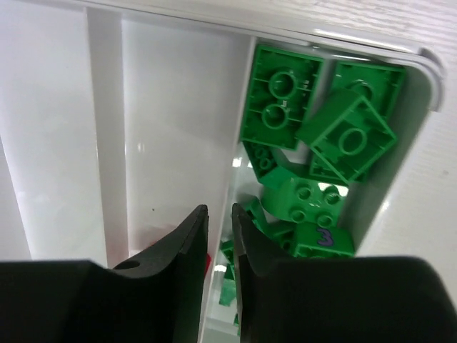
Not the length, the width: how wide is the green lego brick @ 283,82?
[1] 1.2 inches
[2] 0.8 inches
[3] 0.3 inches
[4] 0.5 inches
1
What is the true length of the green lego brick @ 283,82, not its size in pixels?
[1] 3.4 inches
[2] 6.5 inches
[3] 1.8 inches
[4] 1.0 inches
3
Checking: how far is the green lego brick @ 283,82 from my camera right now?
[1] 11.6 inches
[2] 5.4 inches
2
